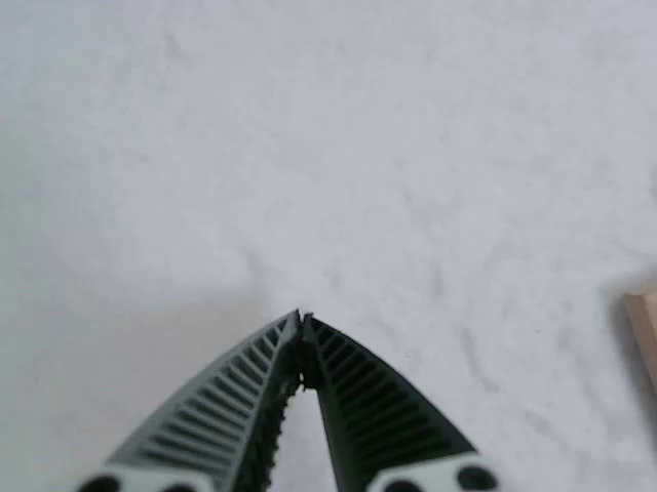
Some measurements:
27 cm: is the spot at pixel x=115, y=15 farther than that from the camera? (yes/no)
No
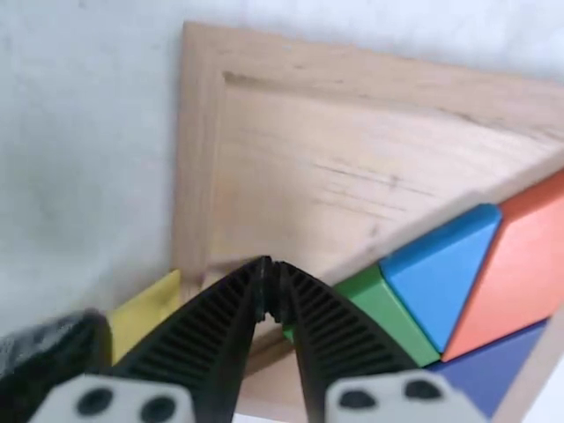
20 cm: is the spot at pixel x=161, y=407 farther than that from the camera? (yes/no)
No
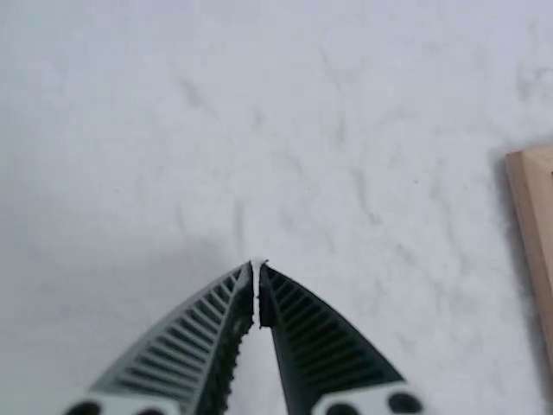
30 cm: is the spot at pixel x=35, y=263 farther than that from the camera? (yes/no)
No
